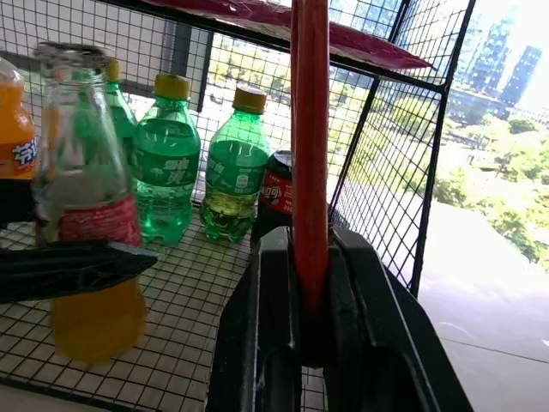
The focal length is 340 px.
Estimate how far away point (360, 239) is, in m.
0.079
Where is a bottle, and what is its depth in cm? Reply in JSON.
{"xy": [238, 148], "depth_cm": 32.3}
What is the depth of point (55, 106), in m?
0.164
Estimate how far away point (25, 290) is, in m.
0.149
